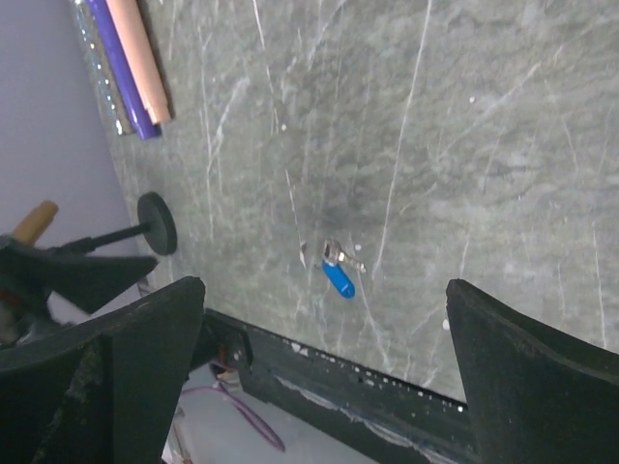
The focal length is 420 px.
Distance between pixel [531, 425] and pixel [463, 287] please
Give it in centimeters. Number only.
5

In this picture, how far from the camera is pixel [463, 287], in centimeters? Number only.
13

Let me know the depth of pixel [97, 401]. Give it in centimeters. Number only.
9

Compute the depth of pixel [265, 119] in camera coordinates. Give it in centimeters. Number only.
45

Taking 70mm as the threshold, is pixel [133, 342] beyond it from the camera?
Yes

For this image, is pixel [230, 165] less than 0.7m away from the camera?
Yes

